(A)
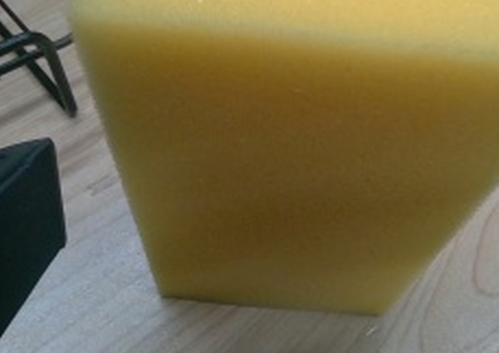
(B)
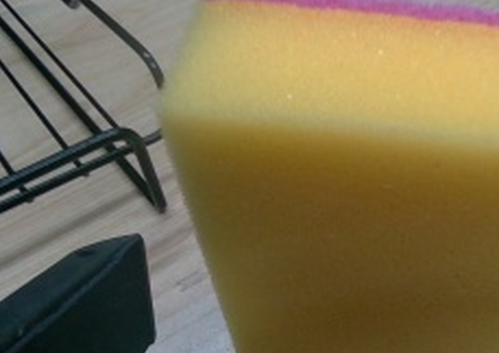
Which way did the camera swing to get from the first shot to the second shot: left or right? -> left
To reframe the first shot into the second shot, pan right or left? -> left
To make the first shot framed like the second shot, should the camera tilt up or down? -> up
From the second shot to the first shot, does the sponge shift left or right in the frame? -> left
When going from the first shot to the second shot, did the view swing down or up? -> up
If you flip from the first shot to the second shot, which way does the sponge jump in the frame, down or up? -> down
